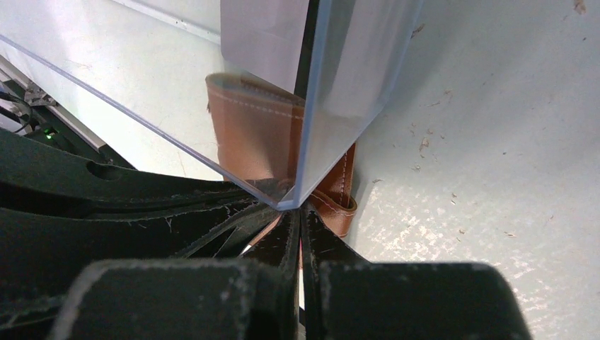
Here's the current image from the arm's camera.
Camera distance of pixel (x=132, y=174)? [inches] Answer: About 3.7 inches.
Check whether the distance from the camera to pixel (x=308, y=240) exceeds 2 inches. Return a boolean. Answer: True
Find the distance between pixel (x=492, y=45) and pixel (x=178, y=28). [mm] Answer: About 135 millimetres.
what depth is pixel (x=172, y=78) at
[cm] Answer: About 17.3 centimetres.
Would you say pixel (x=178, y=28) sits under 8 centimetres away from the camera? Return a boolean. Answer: False
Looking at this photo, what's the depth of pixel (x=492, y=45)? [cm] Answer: About 8.3 centimetres.
